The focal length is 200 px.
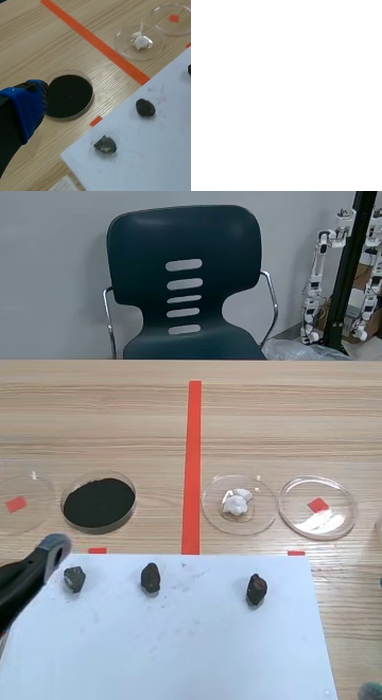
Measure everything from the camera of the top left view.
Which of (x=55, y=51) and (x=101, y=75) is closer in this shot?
(x=101, y=75)

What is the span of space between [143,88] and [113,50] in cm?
9.7

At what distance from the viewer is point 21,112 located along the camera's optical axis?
0.092 m

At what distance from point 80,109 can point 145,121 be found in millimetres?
95

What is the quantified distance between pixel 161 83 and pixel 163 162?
0.123 metres

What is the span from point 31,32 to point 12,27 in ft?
0.159

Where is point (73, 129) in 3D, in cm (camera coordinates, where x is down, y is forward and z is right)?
(4.9, 28.9, -3.1)

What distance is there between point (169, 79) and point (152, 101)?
2.00 inches

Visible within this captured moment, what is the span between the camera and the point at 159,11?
40.6 cm

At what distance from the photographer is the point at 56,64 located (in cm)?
36.0

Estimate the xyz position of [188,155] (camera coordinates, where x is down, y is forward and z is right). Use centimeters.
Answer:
(7.7, 25.0, 11.9)

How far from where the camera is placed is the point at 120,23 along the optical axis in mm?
399

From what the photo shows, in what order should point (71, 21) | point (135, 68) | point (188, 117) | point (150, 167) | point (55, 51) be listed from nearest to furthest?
1. point (150, 167)
2. point (188, 117)
3. point (135, 68)
4. point (55, 51)
5. point (71, 21)

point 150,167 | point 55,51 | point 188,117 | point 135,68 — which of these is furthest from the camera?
point 55,51

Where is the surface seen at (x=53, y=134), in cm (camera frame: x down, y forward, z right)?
(5.5, 28.9, -5.9)

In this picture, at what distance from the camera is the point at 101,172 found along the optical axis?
25.4cm

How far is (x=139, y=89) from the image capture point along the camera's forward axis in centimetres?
31.2

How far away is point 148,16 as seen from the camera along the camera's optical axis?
40.1 cm

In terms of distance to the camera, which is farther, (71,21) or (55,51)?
(71,21)

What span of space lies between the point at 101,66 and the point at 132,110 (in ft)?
0.322

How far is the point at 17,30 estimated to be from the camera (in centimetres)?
42.2

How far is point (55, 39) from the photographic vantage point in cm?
39.5

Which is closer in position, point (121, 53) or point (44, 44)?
point (121, 53)
